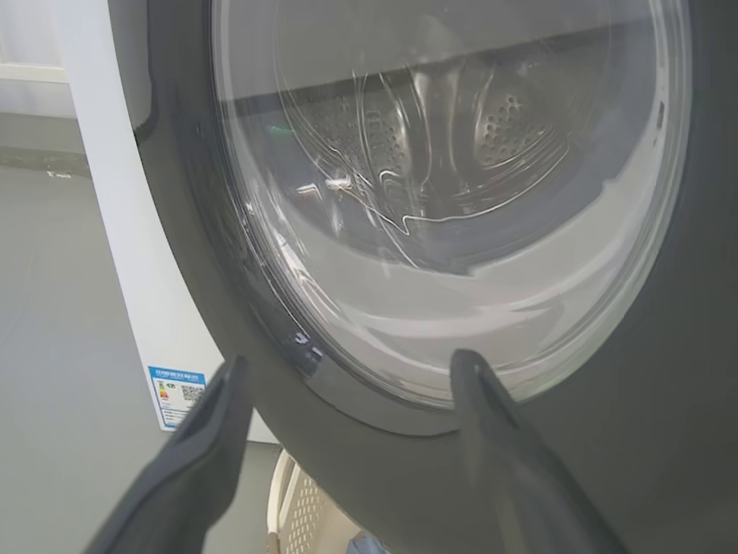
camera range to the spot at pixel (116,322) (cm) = 80
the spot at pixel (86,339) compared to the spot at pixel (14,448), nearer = spot at pixel (14,448)
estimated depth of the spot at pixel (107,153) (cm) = 41
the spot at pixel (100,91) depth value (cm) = 38
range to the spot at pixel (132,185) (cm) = 43
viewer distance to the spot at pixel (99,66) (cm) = 37
